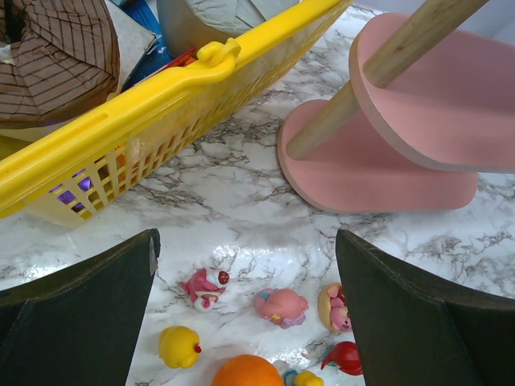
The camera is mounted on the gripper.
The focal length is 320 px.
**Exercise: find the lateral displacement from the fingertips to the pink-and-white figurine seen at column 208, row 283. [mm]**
Should be 46 millimeters to the left.

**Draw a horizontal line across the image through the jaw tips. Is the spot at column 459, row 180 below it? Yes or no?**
No.

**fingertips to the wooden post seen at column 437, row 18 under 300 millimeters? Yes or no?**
Yes

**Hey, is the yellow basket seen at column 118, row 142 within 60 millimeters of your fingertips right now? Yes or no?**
No

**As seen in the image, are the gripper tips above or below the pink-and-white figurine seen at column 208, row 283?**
In the image, the gripper tips are above the pink-and-white figurine seen at column 208, row 283.

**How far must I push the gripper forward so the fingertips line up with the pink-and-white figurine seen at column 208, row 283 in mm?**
Looks like 56 millimeters.

